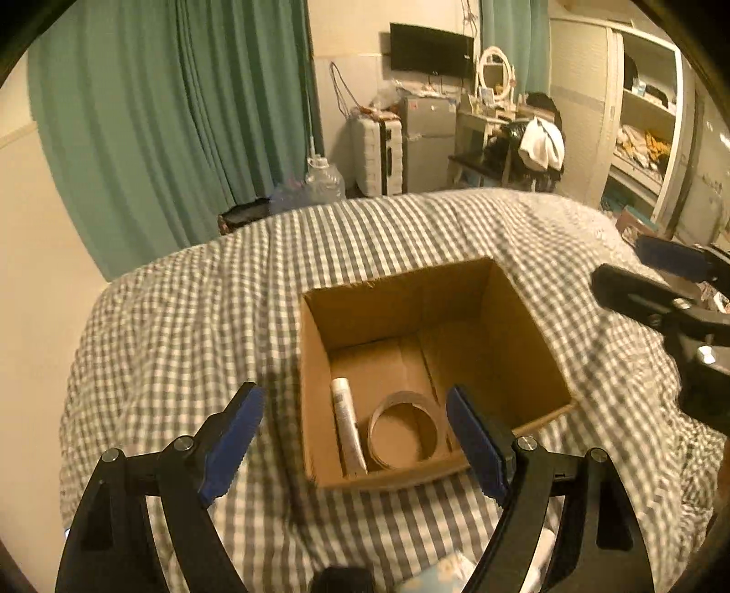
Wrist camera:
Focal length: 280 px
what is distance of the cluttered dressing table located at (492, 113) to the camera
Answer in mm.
I'd estimate 1651mm.
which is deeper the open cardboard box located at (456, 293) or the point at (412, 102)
The point at (412, 102) is deeper.
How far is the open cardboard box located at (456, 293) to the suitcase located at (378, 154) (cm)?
170.3cm or so.
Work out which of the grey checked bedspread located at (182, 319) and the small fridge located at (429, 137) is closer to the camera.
The grey checked bedspread sits closer.
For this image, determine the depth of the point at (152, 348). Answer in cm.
About 31.0cm from the camera.
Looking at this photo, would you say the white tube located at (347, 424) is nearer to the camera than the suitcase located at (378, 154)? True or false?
True
